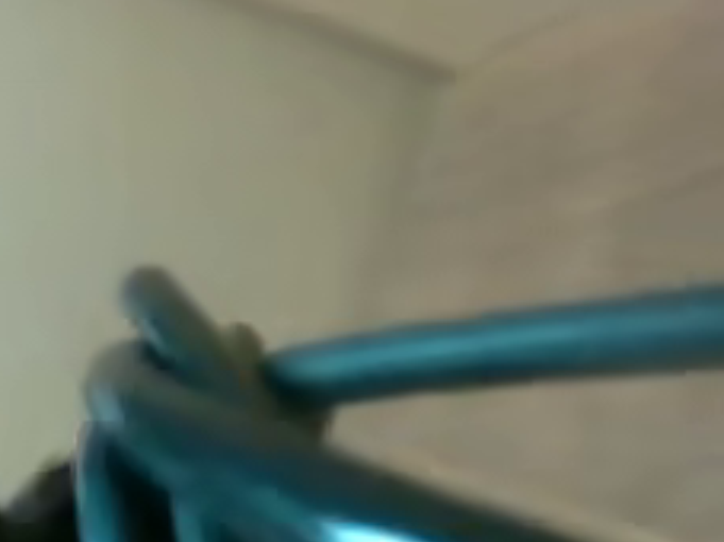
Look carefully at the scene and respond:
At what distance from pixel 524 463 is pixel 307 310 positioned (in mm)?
408

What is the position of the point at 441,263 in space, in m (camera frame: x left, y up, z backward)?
(-0.067, 0.005, -0.910)

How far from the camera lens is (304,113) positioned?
3.461 feet

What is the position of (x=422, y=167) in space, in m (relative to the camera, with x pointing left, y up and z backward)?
(-0.056, 0.097, -1.016)

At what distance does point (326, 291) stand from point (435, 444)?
0.29 meters

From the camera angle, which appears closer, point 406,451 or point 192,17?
point 406,451

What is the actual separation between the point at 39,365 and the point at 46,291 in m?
0.07

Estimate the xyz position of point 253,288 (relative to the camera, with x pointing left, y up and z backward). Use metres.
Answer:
(0.110, -0.019, -1.036)

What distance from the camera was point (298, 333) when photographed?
105.8 centimetres

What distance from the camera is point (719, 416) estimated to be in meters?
0.54

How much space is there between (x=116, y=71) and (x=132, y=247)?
0.17 m

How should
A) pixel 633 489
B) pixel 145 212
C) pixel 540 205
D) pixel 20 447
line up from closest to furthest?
pixel 633 489
pixel 540 205
pixel 20 447
pixel 145 212

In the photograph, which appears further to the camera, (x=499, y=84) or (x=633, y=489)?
(x=499, y=84)

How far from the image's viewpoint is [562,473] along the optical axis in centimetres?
64.9

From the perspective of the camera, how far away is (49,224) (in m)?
0.96

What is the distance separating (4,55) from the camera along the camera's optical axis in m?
0.95

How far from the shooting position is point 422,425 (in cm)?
84.7

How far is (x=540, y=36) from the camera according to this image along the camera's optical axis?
2.846ft

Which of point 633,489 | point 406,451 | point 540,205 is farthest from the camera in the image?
point 406,451

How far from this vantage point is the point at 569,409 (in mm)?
668

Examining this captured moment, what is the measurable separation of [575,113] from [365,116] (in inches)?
13.35

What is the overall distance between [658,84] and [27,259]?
0.57 meters

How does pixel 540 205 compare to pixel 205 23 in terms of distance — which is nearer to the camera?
pixel 540 205
